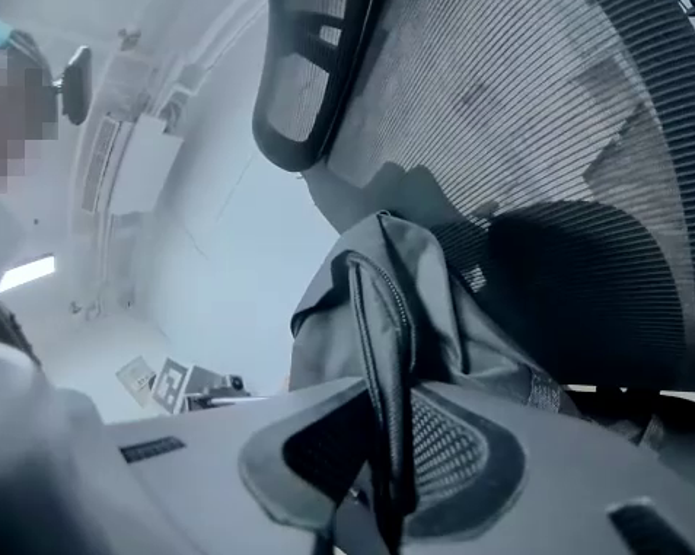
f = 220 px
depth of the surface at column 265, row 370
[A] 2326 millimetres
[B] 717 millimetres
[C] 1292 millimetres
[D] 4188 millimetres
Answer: A
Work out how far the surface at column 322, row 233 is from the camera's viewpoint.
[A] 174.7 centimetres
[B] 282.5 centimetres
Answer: A
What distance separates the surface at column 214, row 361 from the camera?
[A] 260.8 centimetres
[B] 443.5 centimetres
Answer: A
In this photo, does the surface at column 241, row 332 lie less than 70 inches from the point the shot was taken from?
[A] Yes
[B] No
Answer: B
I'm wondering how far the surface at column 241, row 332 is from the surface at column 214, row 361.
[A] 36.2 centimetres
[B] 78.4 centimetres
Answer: B
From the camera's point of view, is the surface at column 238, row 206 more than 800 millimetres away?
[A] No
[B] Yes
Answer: B
